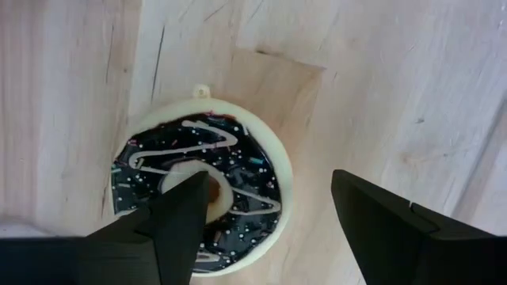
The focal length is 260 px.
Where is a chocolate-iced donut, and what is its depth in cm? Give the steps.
Location: (203, 142)
Opposite edges: (134, 134), (269, 235)
Span in pixels = sqrt((269 - 134)^2 + (235 - 134)^2) = 169 px
Real span: about 6.9 cm
Distance = focal length * real span / span in pixels = 260 * 6.9 / 169 = 10.6 cm
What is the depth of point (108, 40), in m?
0.121
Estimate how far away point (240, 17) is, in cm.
11.8
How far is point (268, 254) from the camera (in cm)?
14.4
